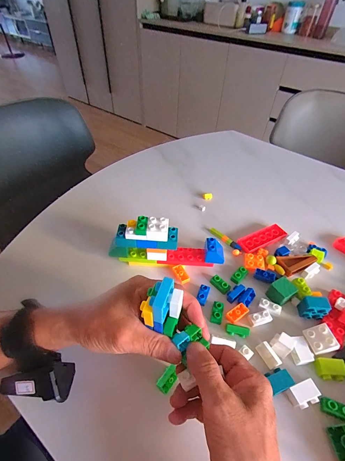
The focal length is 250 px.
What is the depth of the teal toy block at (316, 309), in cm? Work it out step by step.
Endpoints: (296, 307), (331, 307)
Real size ≈ 5.1 cm
Size in pixels = 331 - 296 = 35 px
Depth = focal length × real size / size in pixels = 250 × 5.1 / 35 = 36.4 cm
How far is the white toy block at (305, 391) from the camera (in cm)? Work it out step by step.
Endpoints: (290, 401), (317, 388)
Real size ≈ 3.7 cm
Size in pixels = √((317 - 290)² + (401 - 388)²) = 30 px
Depth = focal length × real size / size in pixels = 250 × 3.7 / 30 = 30.8 cm
